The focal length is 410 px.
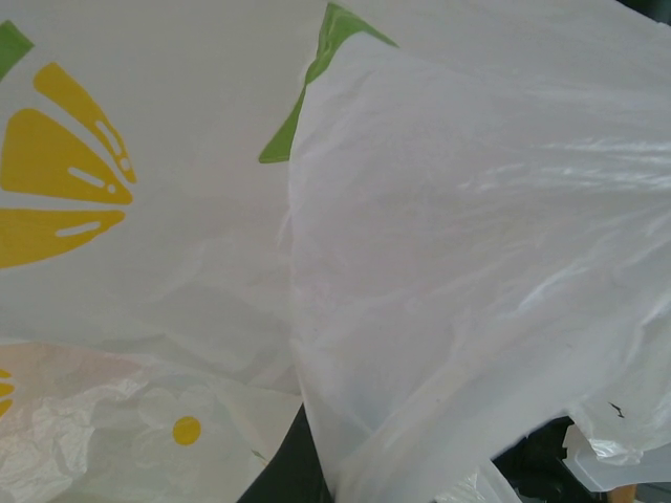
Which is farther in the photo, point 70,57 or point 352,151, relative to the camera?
point 70,57

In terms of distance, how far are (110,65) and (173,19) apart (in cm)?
6.2

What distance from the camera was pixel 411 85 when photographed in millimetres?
209

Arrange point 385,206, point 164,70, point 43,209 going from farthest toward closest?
point 164,70 > point 43,209 > point 385,206

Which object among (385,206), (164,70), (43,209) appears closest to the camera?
(385,206)

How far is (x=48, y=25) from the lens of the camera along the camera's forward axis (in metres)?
0.231

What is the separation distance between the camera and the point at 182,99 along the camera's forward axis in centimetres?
28.8

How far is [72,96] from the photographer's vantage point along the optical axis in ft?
0.781

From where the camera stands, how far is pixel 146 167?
0.268m

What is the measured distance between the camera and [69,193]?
9.30 inches

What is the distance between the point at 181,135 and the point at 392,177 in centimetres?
17.0

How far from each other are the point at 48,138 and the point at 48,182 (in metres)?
0.025

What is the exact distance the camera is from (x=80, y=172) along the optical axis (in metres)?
0.240

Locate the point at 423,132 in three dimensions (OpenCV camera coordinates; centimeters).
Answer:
(4.5, -5.7, 20.0)

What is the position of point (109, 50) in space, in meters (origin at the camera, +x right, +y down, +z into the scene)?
(-0.139, -0.124, 0.254)

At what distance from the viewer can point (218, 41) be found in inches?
12.21

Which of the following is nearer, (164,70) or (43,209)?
(43,209)

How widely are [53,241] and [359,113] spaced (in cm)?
18.4

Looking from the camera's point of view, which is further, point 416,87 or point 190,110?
point 190,110

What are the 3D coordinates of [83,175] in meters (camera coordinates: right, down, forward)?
(-0.148, -0.044, 0.241)

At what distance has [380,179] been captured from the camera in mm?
192

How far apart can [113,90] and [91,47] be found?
0.026 meters

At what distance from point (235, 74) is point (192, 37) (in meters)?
0.040
